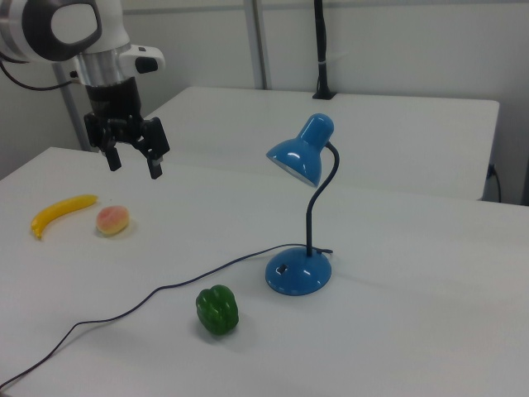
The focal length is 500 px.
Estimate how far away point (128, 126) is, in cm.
79.5
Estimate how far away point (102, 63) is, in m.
0.72
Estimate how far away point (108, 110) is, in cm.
76.3
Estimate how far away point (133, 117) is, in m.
0.78
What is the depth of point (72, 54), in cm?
66.0
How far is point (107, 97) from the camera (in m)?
0.75
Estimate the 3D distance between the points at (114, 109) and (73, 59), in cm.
8.9
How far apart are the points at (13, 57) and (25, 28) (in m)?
0.07
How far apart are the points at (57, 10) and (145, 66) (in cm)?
15.8
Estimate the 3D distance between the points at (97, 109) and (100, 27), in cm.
13.1
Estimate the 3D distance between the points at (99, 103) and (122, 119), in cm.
4.5
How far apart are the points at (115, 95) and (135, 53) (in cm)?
7.0
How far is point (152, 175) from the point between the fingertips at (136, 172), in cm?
4.8
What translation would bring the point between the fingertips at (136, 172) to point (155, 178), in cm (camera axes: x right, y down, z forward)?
3.9, 1.1, -2.9
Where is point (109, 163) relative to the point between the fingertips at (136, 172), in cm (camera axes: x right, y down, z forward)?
-4.8, -1.6, 0.4
